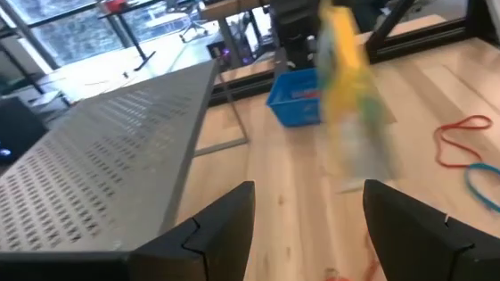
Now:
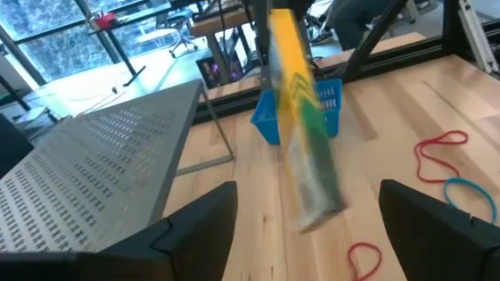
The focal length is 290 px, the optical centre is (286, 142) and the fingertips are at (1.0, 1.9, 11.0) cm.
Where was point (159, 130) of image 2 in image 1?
[175, 110]
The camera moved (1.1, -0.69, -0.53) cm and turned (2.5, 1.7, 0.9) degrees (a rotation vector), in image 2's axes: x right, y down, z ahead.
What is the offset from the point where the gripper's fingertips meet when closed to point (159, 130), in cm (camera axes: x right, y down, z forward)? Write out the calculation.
In image 1: (175, 110)
Lens distortion: small
Corrected for the turn = (175, 110) rotated by (-2.5, -1.7, -0.9) degrees = (165, 124)
Shift in x = 165 - 159 = 6 px, too small to triangulate
Estimated depth ≈ 32.6 cm
Right of the camera = (x - centre x) · depth / focal length = (159 - 286) · 32.6 / 290 = -14.3 cm
Down from the camera = (y - centre y) · depth / focal length = (130 - 142) · 32.6 / 290 = -1.3 cm
From the fingertips = (right, down, depth) - fingertips = (-14.3, -1.3, 32.6) - (1.0, 1.9, 11.0) = (-15.3, -3.2, 21.6) cm
Would closing now pinch that exact spot? no
